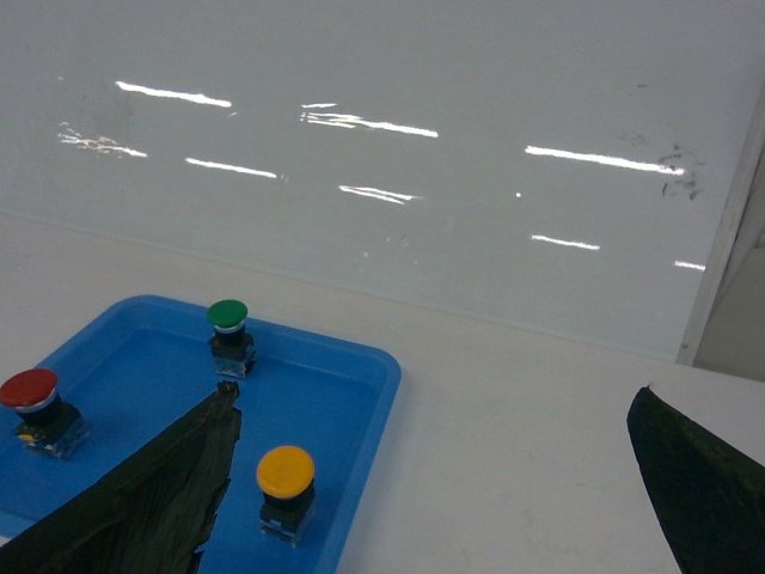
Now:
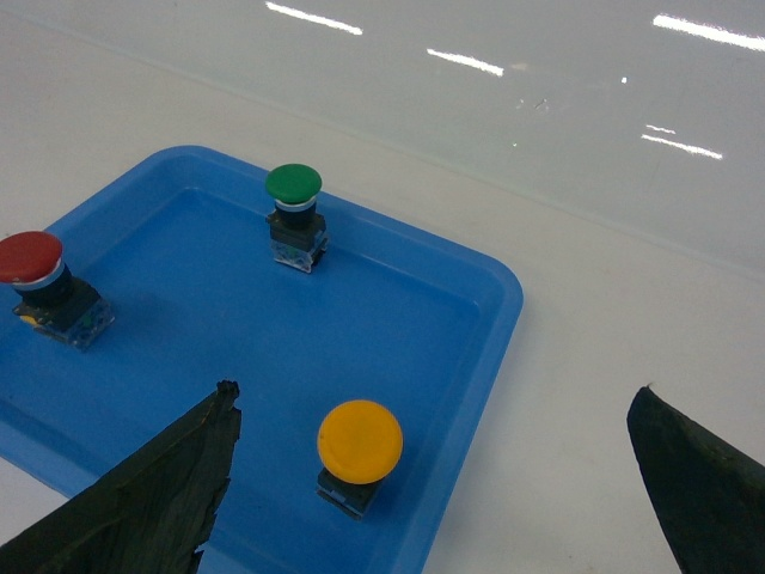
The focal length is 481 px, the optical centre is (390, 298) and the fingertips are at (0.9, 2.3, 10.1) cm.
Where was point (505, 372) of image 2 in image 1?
[394, 429]
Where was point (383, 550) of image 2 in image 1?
[312, 560]
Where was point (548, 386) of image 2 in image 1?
[427, 434]
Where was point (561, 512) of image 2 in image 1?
[441, 517]
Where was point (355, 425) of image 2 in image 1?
[281, 460]
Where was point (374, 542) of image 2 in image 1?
[306, 560]
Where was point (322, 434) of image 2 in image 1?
[259, 470]
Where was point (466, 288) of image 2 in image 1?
[362, 373]
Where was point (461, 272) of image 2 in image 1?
[357, 361]
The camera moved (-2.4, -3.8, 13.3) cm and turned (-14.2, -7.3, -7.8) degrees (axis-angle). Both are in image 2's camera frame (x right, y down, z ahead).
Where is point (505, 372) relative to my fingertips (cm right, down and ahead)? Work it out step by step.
Same point in image 1: (394, 429)
Lens distortion: small
Corrected for the turn = (394, 429) rotated by (14.2, 7.3, 7.8) degrees = (445, 311)
Disparity in y = 311 - 372 = -61 px
Pixels from centre = 311 - 298 = 13 px
Depth = (focal length * move down - pixels from centre * move ahead) / disparity = (481 * (-3.8) - 13 * 13.3) / (-61) = (-1827.8 - 172.9) / (-61) = -2000.7 / (-61) = 32.8 cm
Right of the camera = (x - centre x) * depth / focal length = (505 - 390) * 32.8 / 481 = 7.8 cm
Down from the camera = (y - centre y) * depth / focal length = (372 - 298) * 32.8 / 481 = 5.0 cm
Offset = (right, down, depth) - fingertips = (7.8, 5.0, 32.8) - (0.9, 2.3, 10.1) = (6.9, 2.7, 22.7) cm
Between the fingers? no
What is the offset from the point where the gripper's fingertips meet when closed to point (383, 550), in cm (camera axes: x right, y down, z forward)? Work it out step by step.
Same point in image 1: (312, 560)
Lens distortion: small
Corrected for the turn = (312, 560) rotated by (14.2, 7.3, 7.8) degrees = (355, 412)
Disparity in y = 412 - 550 = -138 px
Pixels from centre = 412 - 298 = 114 px
Depth = (focal length * move down - pixels from centre * move ahead) / disparity = (481 * (-3.8) - 114 * 13.3) / (-138) = (-1827.8 - 1516.2) / (-138) = -3344 / (-138) = 24.2 cm
Right of the camera = (x - centre x) * depth / focal length = (383 - 390) * 24.2 / 481 = -0.4 cm
Down from the camera = (y - centre y) * depth / focal length = (550 - 298) * 24.2 / 481 = 12.7 cm
Offset = (right, down, depth) - fingertips = (-0.4, 12.7, 24.2) - (0.9, 2.3, 10.1) = (-1.3, 10.4, 14.1) cm
Between the fingers? no
